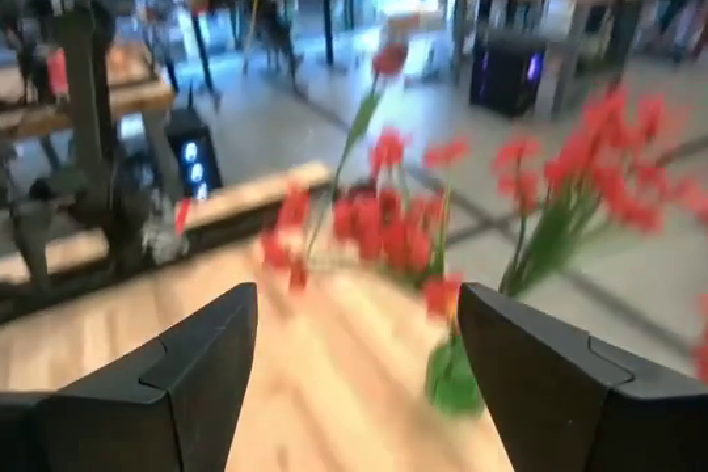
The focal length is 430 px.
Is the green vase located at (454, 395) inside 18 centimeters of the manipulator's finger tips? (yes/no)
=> no
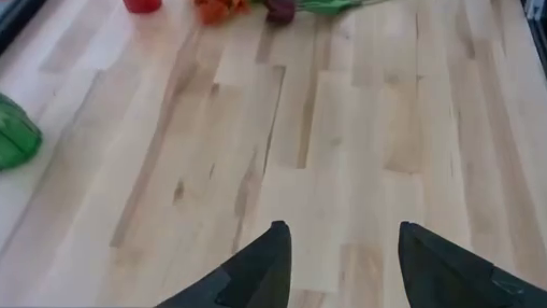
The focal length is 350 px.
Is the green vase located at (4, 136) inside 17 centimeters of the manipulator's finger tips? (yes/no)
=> no
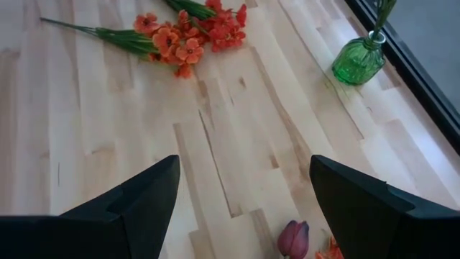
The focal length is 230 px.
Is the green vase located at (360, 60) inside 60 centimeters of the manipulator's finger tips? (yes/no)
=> yes
